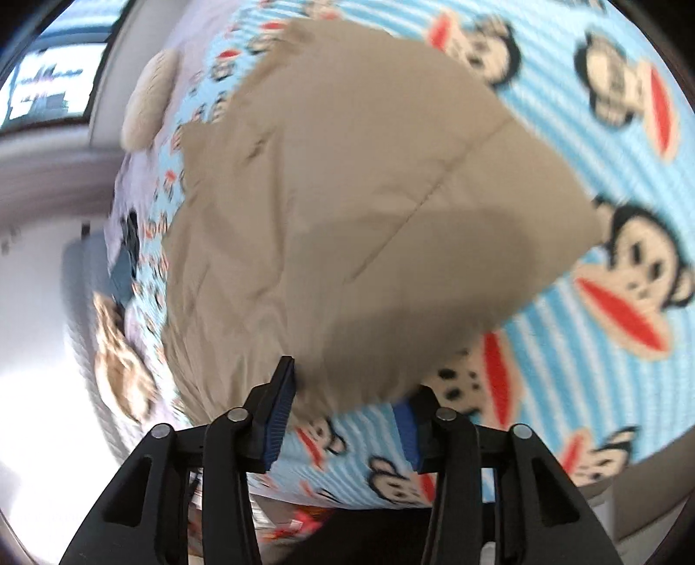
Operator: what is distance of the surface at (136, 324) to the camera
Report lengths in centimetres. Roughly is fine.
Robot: 93 cm
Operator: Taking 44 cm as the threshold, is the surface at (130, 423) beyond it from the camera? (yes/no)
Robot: Yes
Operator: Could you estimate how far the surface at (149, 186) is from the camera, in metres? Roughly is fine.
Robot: 0.67 m
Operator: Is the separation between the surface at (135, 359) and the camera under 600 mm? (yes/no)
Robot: No
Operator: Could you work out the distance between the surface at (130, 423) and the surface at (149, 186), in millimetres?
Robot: 962 mm
